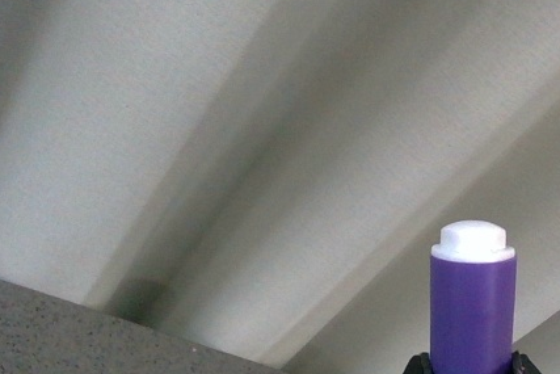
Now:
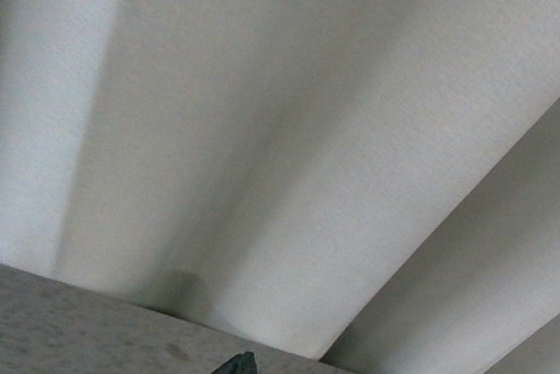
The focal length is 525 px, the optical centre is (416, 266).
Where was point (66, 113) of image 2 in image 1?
out of view
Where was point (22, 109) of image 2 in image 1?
out of view
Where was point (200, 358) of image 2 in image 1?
out of view
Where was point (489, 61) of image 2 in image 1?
out of view
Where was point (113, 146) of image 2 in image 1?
out of view
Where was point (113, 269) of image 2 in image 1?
out of view
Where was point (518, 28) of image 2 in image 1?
out of view
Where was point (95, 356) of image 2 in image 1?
out of view
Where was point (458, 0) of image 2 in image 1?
out of view
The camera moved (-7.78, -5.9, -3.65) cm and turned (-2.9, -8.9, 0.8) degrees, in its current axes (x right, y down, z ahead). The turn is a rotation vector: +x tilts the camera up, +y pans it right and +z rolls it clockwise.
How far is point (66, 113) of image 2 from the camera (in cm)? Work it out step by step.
In image 1: out of view, so can't triangulate
Depth ≈ 23.5 cm
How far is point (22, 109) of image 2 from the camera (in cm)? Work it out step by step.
In image 1: out of view, so can't triangulate
Depth ≈ 24.0 cm
